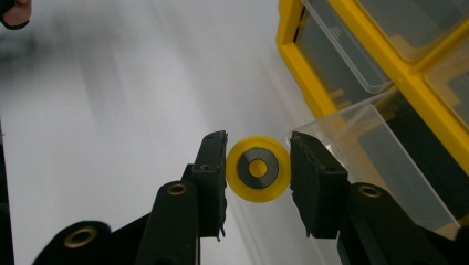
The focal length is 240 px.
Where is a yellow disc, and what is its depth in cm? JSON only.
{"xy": [262, 142], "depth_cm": 8.7}
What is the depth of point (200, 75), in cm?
29.7
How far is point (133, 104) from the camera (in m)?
0.283
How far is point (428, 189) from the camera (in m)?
0.151
